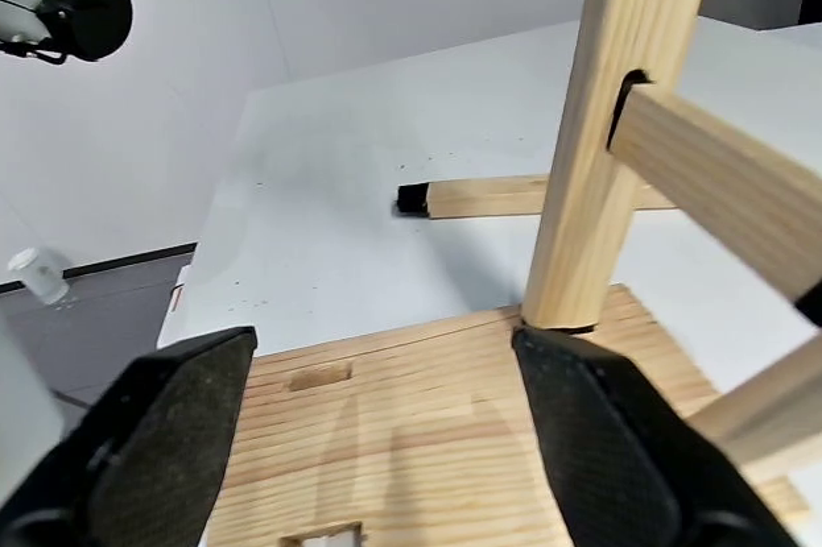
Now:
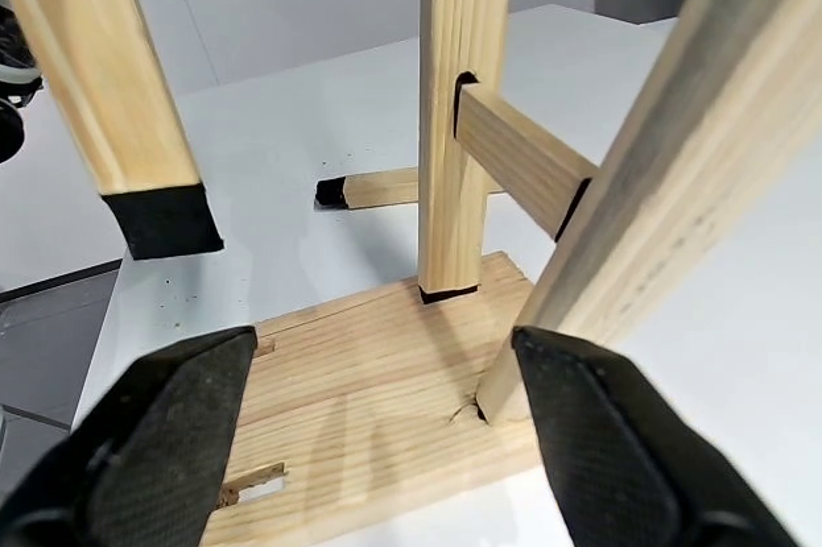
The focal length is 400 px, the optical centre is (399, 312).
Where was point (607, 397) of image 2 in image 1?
on the gripper
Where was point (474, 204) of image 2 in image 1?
[614, 228]
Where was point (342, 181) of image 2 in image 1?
[425, 187]
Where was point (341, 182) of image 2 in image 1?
[424, 188]
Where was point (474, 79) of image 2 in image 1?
[646, 79]
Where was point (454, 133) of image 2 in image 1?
[608, 142]
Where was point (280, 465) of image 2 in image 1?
[356, 524]
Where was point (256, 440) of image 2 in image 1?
[330, 487]
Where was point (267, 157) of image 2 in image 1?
[342, 157]
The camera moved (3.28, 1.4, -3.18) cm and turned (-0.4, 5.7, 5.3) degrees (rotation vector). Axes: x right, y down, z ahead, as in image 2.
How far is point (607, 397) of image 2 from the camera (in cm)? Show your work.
In image 1: it moves with the camera, so can't triangulate
Depth by eye ≈ 6.5 cm
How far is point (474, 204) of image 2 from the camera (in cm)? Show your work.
In image 1: (614, 228)
Lens distortion: small
Without the rotation = (614, 228) rotated by (0.4, -5.7, -5.3) degrees = (557, 212)
Parallax in x = 557 − 474 = 83 px
Pixels from centre = 557 − 399 = 158 px
Depth = (focal length × move right − pixels from centre × move ahead) ÷ parallax = (400 × 3.28 − 158 × (-3.18)) ÷ 83 = (1312 − (-502.44)) ÷ 83 = 1814.44 ÷ 83 = 21.9 cm
